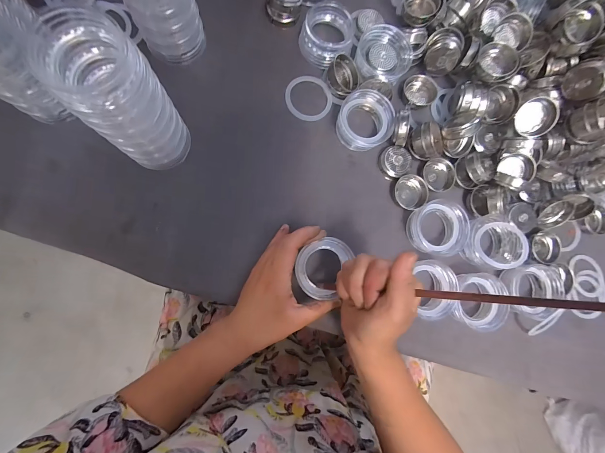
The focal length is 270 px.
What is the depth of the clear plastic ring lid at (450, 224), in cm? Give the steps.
Opposite edges: (405, 227), (470, 227)
True span ≈ 8.1 cm
Span in the image = 470 - 405 = 65 px
Depth = focal length · true span / span in the image = 270 · 8.1 / 65 = 33.6 cm
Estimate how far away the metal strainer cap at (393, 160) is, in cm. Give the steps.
Opposite edges: (378, 162), (412, 162)
True span ≈ 4.4 cm
Span in the image = 412 - 378 = 34 px
Depth = focal length · true span / span in the image = 270 · 4.4 / 34 = 34.9 cm
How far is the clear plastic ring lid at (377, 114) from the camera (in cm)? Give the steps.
Opposite edges: (365, 89), (365, 151)
True span ≈ 7.8 cm
Span in the image = 151 - 89 = 62 px
Depth = focal length · true span / span in the image = 270 · 7.8 / 62 = 34.0 cm
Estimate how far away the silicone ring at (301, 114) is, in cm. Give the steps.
Opposite edges: (284, 99), (332, 99)
True span ≈ 6.1 cm
Span in the image = 332 - 284 = 48 px
Depth = focal length · true span / span in the image = 270 · 6.1 / 48 = 34.3 cm
